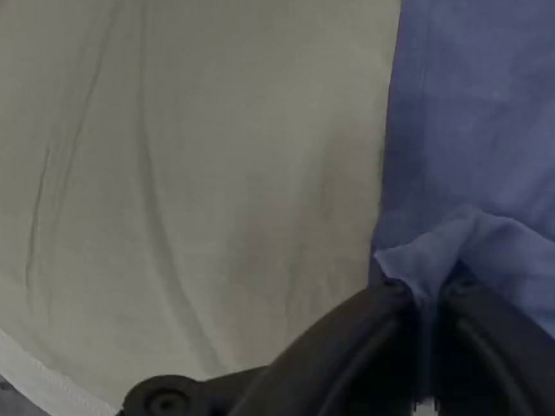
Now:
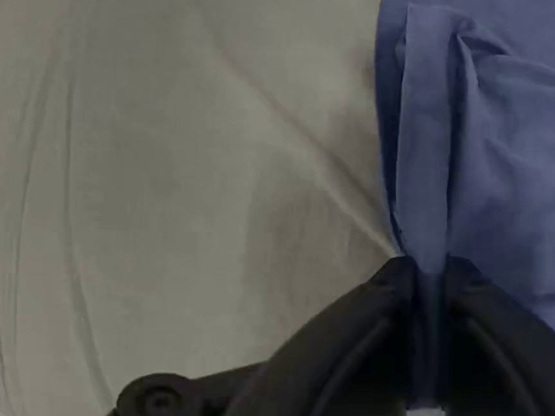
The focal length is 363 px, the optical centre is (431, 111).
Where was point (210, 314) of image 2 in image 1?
[280, 164]
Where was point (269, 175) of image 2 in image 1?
[333, 65]
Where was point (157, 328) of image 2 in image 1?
[226, 182]
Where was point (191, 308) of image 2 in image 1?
[262, 161]
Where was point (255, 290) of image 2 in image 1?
[321, 142]
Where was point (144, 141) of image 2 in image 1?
[222, 48]
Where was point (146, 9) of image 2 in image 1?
out of view
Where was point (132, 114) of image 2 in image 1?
[208, 32]
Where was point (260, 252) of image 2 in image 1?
[326, 116]
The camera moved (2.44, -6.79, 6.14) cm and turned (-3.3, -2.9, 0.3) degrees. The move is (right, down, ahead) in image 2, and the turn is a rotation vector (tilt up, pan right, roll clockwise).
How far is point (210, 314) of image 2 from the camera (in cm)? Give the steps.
Match in image 1: (280, 164)
Lens distortion: too large to triangulate
Depth by eye ≈ 11.9 cm
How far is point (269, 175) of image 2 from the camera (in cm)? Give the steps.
Match in image 1: (333, 65)
Lens distortion: too large to triangulate
Depth by eye ≈ 15.1 cm
